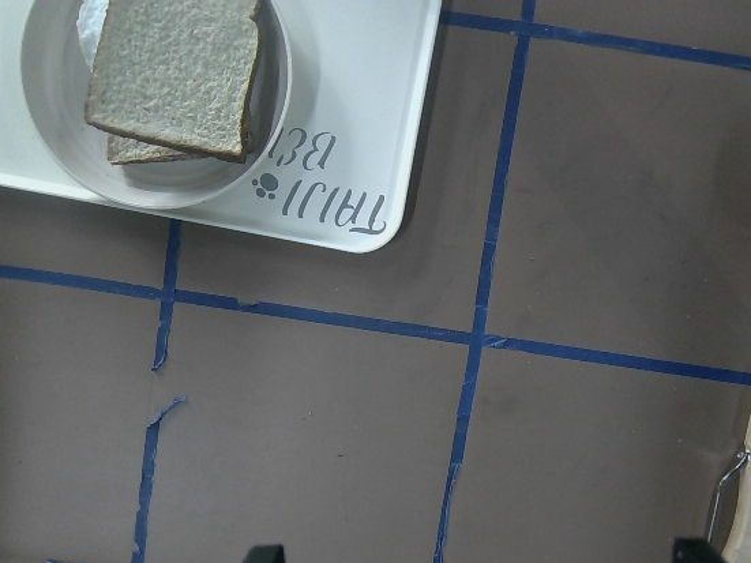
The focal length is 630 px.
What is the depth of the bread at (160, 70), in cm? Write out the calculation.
True size ≈ 10.4 cm
Endpoints: (95, 62), (250, 81)
Size in pixels = √((250 - 95)² + (81 - 62)²) = 156 px
Depth = focal length × true size / size in pixels = 630 × 10.4 / 156 = 42.0 cm
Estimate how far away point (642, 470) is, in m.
0.508
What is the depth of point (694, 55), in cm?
47.7
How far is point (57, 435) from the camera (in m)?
0.504
